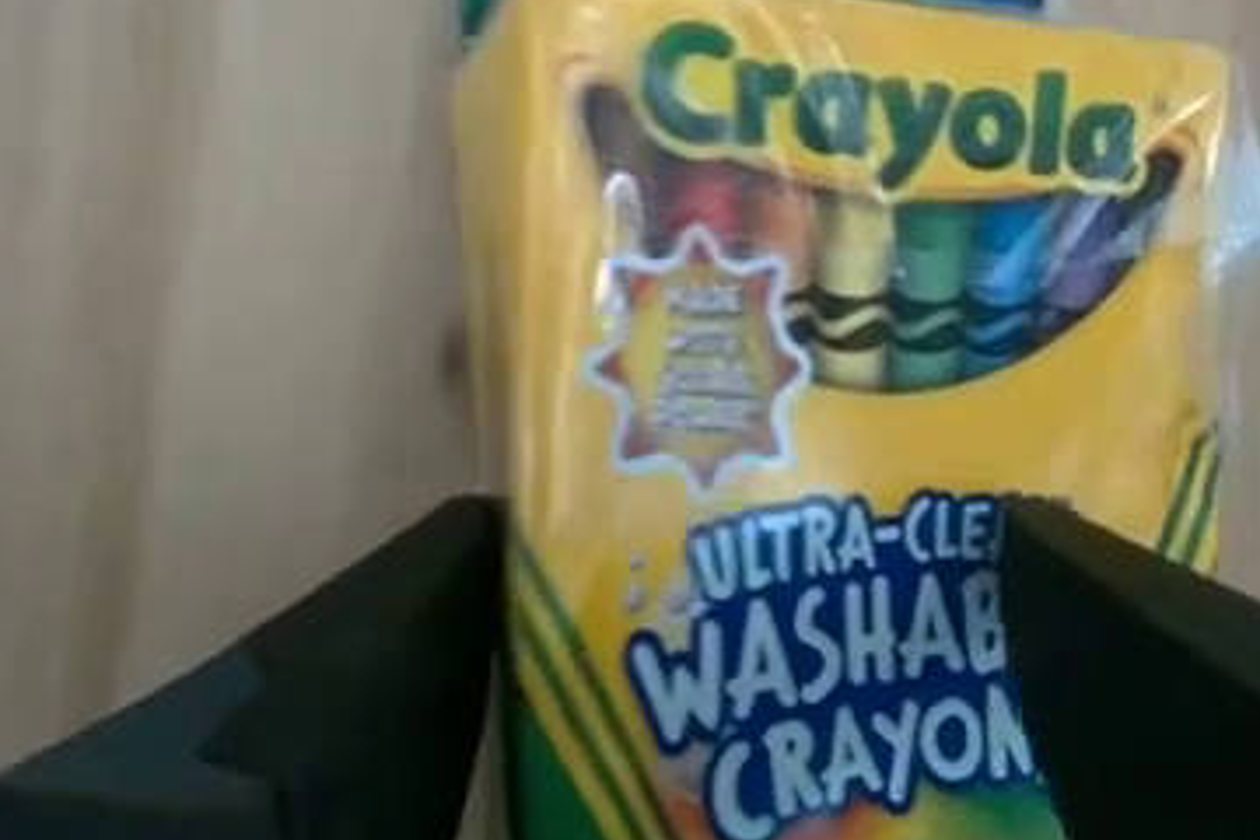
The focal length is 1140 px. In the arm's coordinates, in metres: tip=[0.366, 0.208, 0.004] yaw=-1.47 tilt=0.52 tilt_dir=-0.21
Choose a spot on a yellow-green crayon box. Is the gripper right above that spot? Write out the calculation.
Yellow-green crayon box: pixel (859, 456)
Going straight down, the gripper lands at: (736, 580)
Offset right in the picture ≈ 0.006 m
Offset up in the picture ≈ 0.010 m
Picture right, in the arm's axes = (cos(yaw), sin(yaw)) = (cos(-1.47), sin(-1.47)) = (0.101, -0.995)
Picture up, in the arm's axes = (-sin(yaw), cos(yaw)) = (0.995, 0.101)
Move = offset right × picture right + offset up × picture up = 0.006 × (0.101, -0.995) + 0.010 × (0.995, 0.101) = (0.011, -0.005) m
Target = tip + move = (0.366, 0.208) + (0.011, -0.005) = (0.377, 0.203) m
Distance to move = √(0.011² + (-0.005)²) = 0.012 m
Lined up (within 0.02 m)? 0.012 < 0.02, so yes
